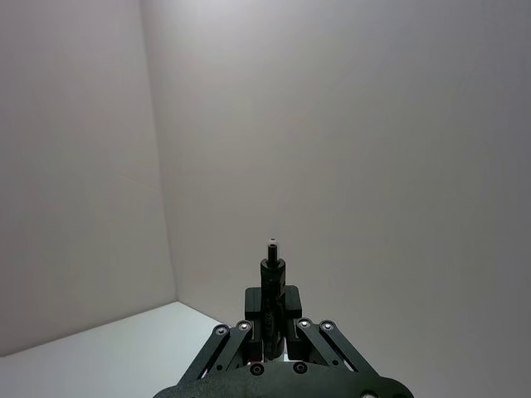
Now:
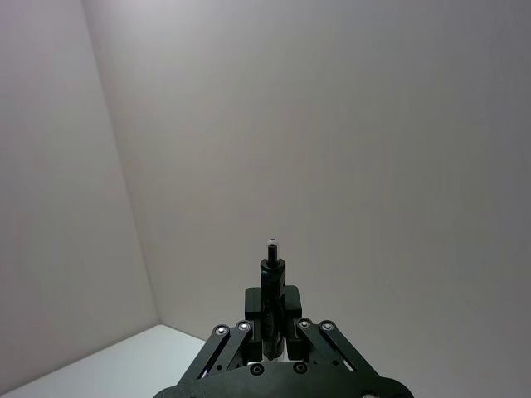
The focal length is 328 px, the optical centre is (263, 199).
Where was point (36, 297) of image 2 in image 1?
[75, 265]
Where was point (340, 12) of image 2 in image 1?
[370, 70]
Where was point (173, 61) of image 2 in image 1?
[219, 76]
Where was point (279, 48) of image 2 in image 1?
[315, 86]
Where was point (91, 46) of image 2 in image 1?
[142, 46]
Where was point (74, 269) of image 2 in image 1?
[108, 244]
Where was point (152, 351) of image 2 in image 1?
[170, 324]
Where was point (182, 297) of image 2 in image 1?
[199, 280]
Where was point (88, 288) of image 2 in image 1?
[118, 262]
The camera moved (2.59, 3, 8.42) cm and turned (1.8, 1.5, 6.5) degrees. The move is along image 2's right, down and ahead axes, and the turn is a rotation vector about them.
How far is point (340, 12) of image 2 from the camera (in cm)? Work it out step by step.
Same point in image 1: (370, 70)
Lens distortion: small
Without the rotation = (370, 70) rotated by (-1.8, -1.5, -6.5) degrees = (345, 72)
Parallax in y = 72 − 12 = 60 px
Pixels from centre = 72 − 199 = -127 px
Depth = (focal length × move down − pixels from centre × move ahead) ÷ parallax = (328 × 3 − (-127) × 8.42) ÷ 60 = (984 − (-1069.34)) ÷ 60 = 2053.34 ÷ 60 = 34.2 cm
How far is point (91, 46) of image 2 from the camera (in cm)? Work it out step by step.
Same point in image 1: (142, 46)
Lens distortion: small
Without the rotation = (142, 46) rotated by (-1.8, -1.5, -6.5) degrees = (118, 72)
Parallax in x = 118 − 91 = 27 px
Pixels from centre = 118 − 263 = -145 px
Depth = (focal length × move right − pixels from centre × move ahead) ÷ parallax = (328 × 2.59 − (-145) × 8.42) ÷ 27 = (849.52 − (-1220.9)) ÷ 27 = 2070.42 ÷ 27 = 76.7 cm
